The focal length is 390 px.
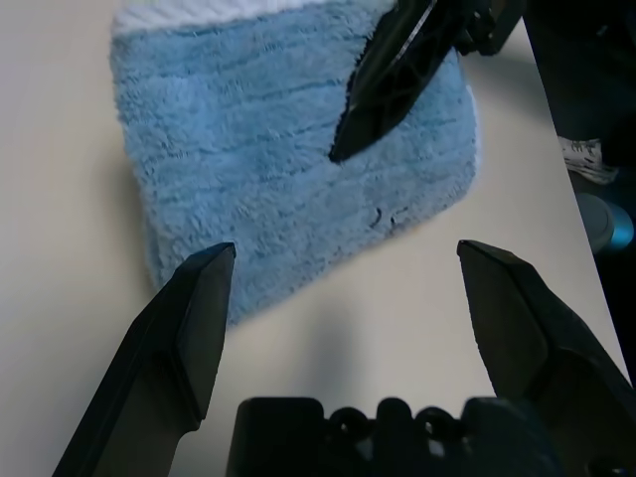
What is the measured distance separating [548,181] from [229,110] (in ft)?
0.80

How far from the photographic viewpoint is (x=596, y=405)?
6.9cm

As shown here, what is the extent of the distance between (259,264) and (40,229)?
111 mm

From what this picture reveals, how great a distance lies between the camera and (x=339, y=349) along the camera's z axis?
7.27 inches

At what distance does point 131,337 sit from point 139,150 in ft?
0.23

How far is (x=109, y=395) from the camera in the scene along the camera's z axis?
0.224 feet

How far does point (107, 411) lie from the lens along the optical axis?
0.07 metres

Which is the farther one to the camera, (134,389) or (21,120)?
(21,120)

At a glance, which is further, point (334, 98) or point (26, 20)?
point (26, 20)

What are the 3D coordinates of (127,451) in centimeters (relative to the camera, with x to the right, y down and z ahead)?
(-3.3, 3.6, 6.7)

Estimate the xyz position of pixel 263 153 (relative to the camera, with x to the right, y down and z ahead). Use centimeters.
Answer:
(-1.9, -3.1, 13.9)

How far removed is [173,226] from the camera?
0.13 m

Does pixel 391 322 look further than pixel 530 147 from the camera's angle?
No

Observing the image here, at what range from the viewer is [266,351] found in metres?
0.18

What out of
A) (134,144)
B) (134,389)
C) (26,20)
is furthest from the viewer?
(26,20)

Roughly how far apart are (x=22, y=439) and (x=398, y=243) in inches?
7.37

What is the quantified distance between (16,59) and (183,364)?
249mm

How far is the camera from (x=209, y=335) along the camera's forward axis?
0.10 meters

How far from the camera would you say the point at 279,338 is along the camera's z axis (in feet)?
0.59

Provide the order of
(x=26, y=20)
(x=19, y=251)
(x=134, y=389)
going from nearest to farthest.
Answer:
(x=134, y=389) < (x=19, y=251) < (x=26, y=20)

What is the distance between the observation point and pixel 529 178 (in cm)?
27.7

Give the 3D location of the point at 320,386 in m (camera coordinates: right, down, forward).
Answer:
(0.001, 0.065, 0.174)

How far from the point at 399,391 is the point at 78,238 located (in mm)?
166
